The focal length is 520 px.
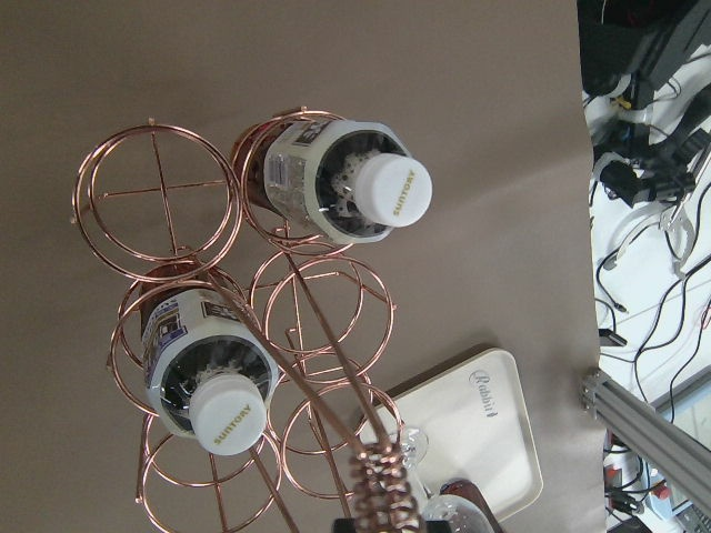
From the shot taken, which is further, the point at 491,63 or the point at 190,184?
the point at 491,63

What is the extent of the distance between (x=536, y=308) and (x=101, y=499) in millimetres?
555

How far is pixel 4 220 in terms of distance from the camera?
1.418ft

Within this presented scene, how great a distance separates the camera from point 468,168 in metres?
0.553

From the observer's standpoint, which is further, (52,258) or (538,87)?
(538,87)

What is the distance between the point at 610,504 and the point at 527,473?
0.356 meters

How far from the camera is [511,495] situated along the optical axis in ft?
2.587

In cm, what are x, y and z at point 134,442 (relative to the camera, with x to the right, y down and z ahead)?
(-23.6, 18.4, 55.0)

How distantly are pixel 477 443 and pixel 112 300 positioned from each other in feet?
1.665

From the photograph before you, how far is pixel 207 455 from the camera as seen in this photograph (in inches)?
23.13

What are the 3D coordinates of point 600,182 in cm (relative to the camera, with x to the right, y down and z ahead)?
(34.6, -12.3, 73.1)

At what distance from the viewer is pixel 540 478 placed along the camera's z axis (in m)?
0.785

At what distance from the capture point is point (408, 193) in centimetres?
24.0

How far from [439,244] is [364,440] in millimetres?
267

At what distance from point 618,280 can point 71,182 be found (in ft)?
2.627

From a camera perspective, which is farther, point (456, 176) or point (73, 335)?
point (456, 176)

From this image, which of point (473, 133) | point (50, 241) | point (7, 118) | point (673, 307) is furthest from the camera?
point (673, 307)

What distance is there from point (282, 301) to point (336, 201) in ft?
0.983

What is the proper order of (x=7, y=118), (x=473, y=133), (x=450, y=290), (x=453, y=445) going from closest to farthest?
(x=7, y=118)
(x=473, y=133)
(x=450, y=290)
(x=453, y=445)

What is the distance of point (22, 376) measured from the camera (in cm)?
48.6

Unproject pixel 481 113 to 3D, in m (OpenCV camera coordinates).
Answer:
(0.130, -0.161, 0.534)

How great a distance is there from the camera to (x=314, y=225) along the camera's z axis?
0.281m

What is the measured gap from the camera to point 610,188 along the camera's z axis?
0.692m
